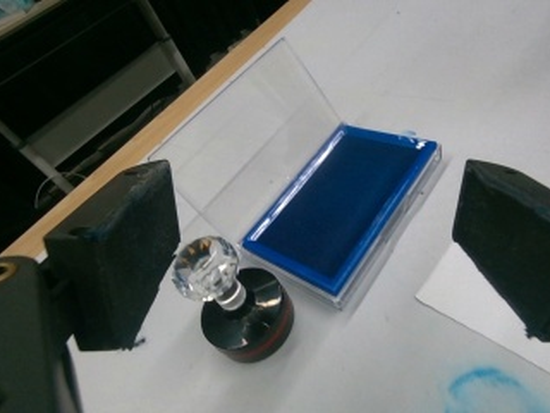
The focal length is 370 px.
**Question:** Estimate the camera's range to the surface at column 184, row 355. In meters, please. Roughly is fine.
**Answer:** 0.24 m

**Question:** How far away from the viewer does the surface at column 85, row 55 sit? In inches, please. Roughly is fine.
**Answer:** 63 in

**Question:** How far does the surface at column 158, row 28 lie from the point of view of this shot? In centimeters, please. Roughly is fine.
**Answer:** 176 cm

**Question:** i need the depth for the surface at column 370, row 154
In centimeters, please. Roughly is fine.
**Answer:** 28 cm

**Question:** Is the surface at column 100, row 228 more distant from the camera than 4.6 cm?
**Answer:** Yes

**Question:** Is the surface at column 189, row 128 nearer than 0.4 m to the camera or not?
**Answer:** Yes

